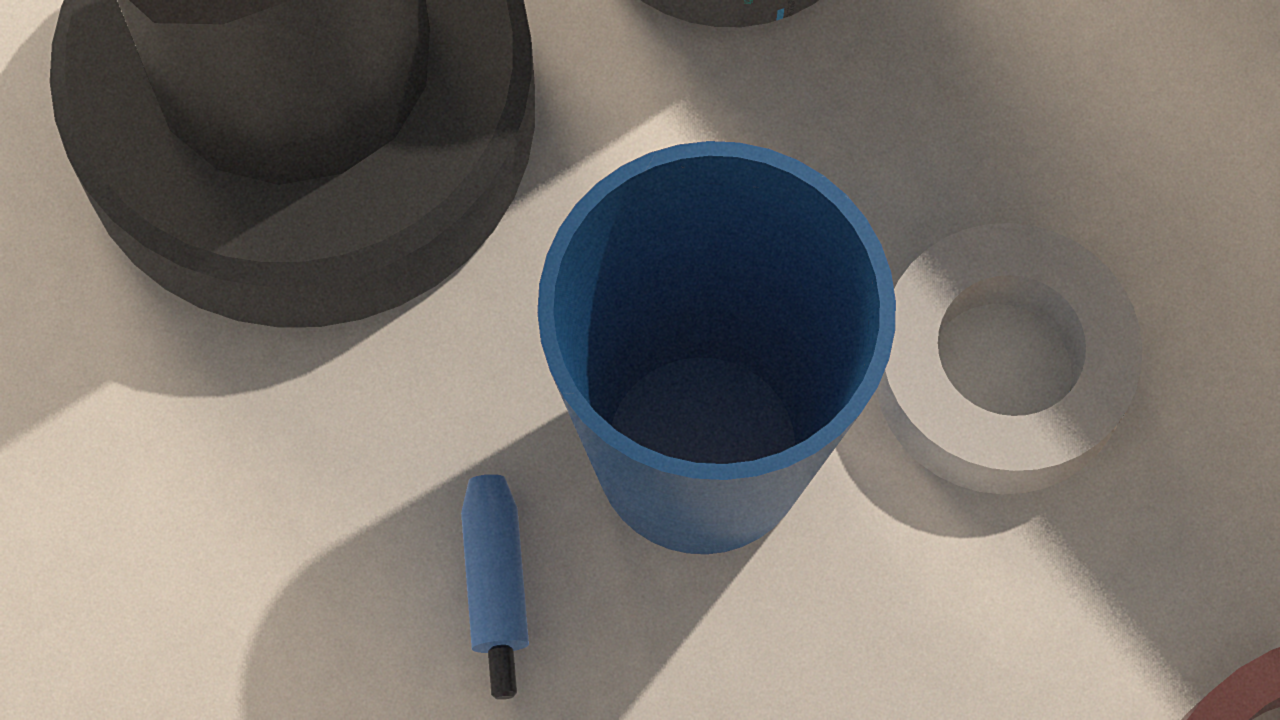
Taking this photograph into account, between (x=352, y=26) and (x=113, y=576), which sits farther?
(x=113, y=576)

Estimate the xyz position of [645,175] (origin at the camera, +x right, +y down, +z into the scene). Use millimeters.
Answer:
(1, -35, 511)

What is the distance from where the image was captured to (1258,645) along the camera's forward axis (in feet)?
1.902

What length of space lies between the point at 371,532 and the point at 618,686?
0.209 ft

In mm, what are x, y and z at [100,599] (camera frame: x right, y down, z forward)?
(-116, 52, 581)

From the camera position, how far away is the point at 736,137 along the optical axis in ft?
2.020

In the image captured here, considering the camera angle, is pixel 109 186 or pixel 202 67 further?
pixel 109 186

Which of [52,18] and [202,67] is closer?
[202,67]

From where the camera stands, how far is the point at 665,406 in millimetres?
591

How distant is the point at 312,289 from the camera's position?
22.57 inches

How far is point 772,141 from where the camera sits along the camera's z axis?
615mm

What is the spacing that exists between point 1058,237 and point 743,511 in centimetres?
10.7

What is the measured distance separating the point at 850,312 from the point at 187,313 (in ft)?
0.529

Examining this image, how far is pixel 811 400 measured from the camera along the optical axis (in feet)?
1.865

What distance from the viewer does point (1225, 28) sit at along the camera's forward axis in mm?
625

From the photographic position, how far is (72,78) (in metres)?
0.581

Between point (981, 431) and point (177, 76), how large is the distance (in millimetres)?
184

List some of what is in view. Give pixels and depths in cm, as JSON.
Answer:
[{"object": "cup", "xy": [714, 336], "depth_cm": 58.4}]
